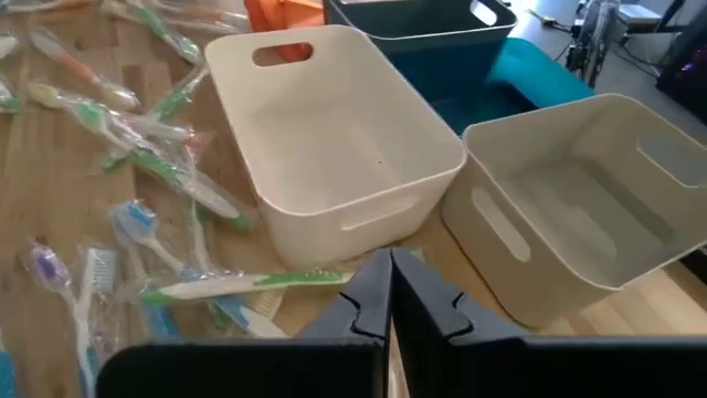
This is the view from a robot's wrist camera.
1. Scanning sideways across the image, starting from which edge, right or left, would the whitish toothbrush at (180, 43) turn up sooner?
Left.
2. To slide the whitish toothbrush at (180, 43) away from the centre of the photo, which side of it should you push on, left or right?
Right.
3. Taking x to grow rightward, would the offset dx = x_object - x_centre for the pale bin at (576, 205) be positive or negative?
Positive.
